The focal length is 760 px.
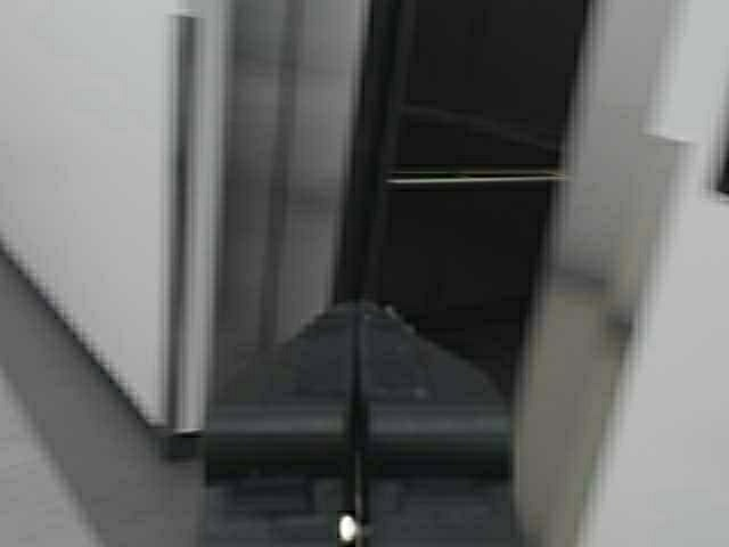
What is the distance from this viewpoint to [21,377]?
6.121 ft

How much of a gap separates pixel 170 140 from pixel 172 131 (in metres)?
0.024

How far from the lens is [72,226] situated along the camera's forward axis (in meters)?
1.937

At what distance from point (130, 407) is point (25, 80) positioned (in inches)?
39.87

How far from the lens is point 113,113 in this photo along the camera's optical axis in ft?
5.394

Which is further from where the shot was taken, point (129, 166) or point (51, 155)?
point (51, 155)

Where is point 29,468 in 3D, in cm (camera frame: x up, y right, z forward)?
(-35.0, -68.0, 153.3)

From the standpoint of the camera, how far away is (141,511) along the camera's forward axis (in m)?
1.472

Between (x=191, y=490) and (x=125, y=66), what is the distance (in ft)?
2.896

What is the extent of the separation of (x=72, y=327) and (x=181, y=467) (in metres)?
0.661

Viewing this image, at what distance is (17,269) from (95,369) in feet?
2.253

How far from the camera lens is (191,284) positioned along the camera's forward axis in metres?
1.475

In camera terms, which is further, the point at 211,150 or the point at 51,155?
the point at 51,155

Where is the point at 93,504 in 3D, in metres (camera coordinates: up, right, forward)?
(-0.403, -0.525, 1.467)

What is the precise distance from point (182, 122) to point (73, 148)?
640 millimetres

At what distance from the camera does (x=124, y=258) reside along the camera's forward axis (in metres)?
1.681

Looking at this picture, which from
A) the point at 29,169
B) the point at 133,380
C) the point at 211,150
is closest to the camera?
the point at 211,150

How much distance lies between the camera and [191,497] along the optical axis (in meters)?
1.530

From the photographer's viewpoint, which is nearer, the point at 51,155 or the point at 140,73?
the point at 140,73

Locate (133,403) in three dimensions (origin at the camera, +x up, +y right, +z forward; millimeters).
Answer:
(-251, -538, 1762)

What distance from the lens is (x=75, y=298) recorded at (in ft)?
6.449

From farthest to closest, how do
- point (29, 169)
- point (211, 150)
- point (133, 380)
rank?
point (29, 169) → point (133, 380) → point (211, 150)

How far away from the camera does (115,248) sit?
67.68 inches
